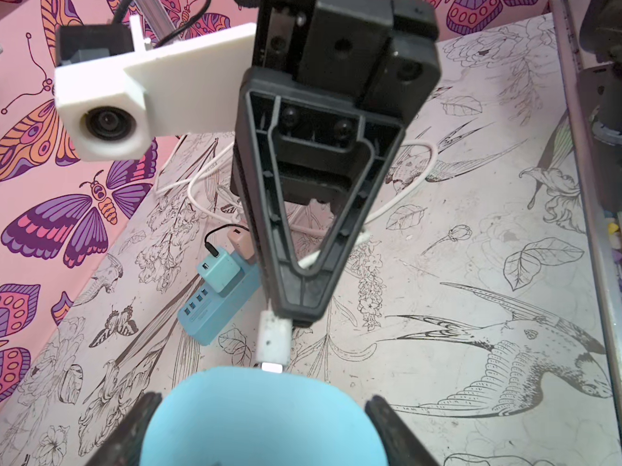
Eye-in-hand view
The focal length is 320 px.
checking depth order, the surface at <60, 304> or the surface at <330, 387> nearer the camera?
Answer:
the surface at <330, 387>
At what distance from the camera does the surface at <34, 81> appear?
Answer:
19.8 in
does the surface at <207, 300> sit closer to the lens than the surface at <134, 431> does
Reply YES or NO.
Answer:
NO
camera to the surface at <208, 342> distance pls
Answer:
15.1 in
distance from camera to the surface at <85, 401>?
Answer:
15.5 in
Distance of the surface at <207, 300> relative to the surface at <134, 431>?
Answer:
13.0 in
